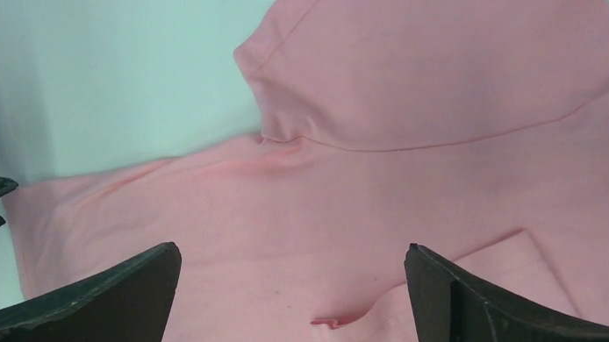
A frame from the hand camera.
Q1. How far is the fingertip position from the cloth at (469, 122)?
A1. About 13.7 cm.

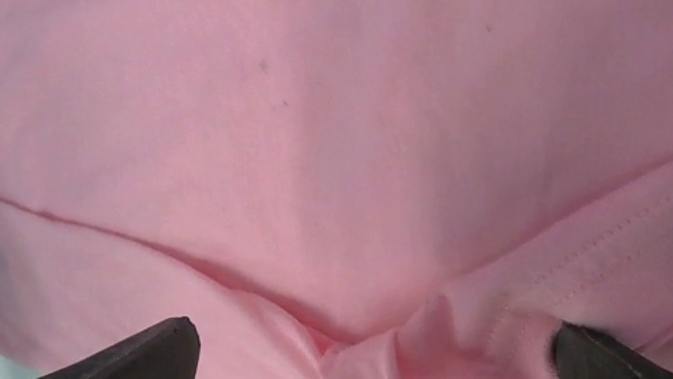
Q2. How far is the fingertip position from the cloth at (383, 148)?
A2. About 5.4 cm.

